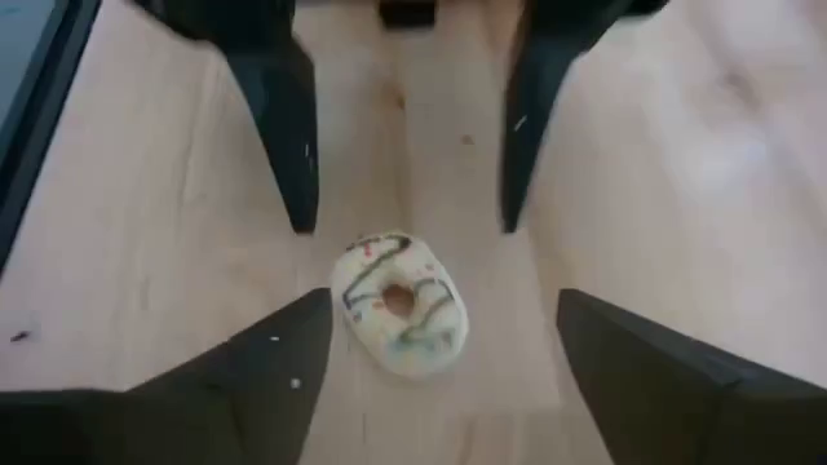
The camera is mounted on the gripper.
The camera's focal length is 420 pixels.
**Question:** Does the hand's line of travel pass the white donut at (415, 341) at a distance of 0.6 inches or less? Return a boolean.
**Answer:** False

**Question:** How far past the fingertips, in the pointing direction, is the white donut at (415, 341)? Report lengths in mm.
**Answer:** About 21 millimetres, forward only.

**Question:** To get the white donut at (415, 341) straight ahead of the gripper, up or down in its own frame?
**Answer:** The gripper should go down.

